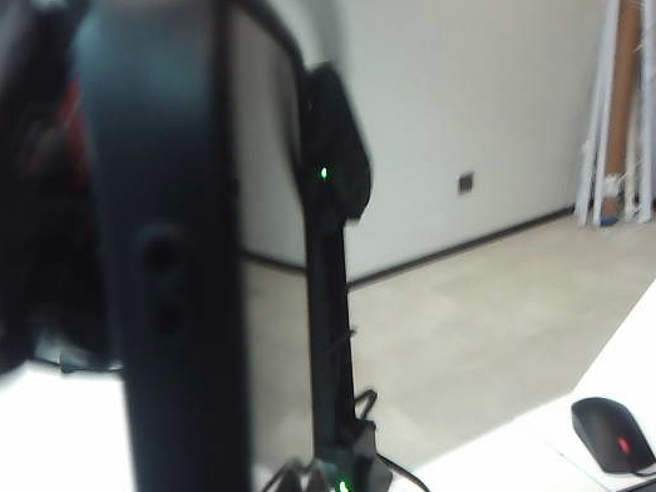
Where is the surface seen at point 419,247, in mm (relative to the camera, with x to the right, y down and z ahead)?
(518, 11, 3205)

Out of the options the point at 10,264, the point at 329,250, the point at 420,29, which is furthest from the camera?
the point at 420,29

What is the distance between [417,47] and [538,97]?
910mm

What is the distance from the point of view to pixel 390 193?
3.012 meters

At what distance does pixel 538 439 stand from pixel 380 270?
2.439 m

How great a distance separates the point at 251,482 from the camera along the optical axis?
0.250 ft

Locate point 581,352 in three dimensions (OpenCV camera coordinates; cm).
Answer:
(100.3, 42.0, 223.7)

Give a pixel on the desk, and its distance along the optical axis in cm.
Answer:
(38, 465), 75.5 cm

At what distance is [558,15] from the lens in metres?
3.190

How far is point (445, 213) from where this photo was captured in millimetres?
3225

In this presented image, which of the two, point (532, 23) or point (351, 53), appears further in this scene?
point (532, 23)

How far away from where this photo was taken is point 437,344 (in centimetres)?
241.3

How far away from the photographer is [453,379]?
216.6cm

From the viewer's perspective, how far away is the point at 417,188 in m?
3.081

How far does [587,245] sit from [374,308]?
4.322ft

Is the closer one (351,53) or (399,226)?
(351,53)

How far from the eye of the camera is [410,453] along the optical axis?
1.829m

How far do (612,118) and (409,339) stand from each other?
2012mm
